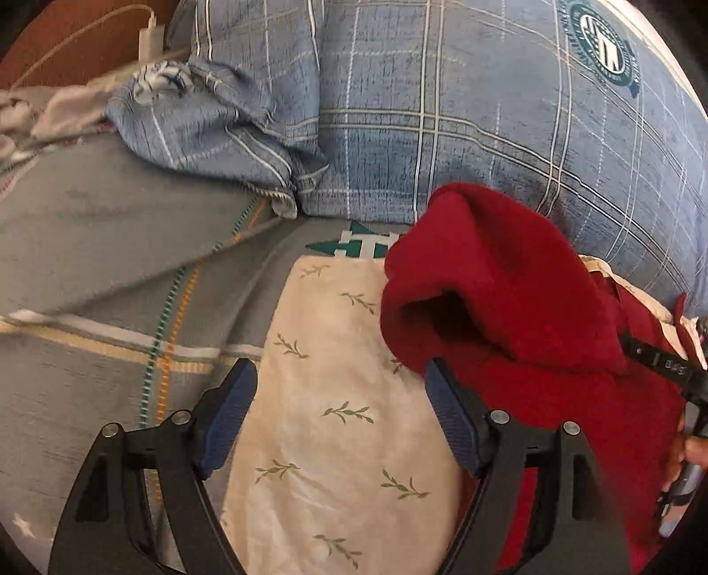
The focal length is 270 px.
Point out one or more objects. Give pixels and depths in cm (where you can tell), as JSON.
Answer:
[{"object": "cream leaf-print cloth", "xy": [336, 442], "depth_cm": 12.5}, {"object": "red garment", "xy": [509, 301]}, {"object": "blue plaid pillow", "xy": [443, 111], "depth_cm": 20.3}, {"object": "grey striped sheet", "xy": [110, 266], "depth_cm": 11.1}]

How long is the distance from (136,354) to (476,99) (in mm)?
334

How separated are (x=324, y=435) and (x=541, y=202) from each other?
29.7 cm

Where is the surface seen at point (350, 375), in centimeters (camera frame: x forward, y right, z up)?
(15.0, 0.5, -4.8)

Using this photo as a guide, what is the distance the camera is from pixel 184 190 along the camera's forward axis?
163 millimetres

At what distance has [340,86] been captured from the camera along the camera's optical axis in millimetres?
209

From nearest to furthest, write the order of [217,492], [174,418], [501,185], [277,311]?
1. [174,418]
2. [217,492]
3. [277,311]
4. [501,185]

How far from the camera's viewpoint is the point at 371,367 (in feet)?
0.503

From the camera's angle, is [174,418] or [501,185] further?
[501,185]

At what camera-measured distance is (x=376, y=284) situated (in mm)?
197

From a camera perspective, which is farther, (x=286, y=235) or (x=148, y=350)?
(x=286, y=235)

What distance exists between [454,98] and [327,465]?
11.93 inches

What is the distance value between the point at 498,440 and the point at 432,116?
10.10 inches

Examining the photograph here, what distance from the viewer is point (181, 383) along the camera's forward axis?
0.131 m

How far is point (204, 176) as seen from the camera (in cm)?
17.9

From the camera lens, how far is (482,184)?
0.750 feet

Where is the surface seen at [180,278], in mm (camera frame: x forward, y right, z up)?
(149, -100, 8)

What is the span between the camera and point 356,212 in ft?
0.911
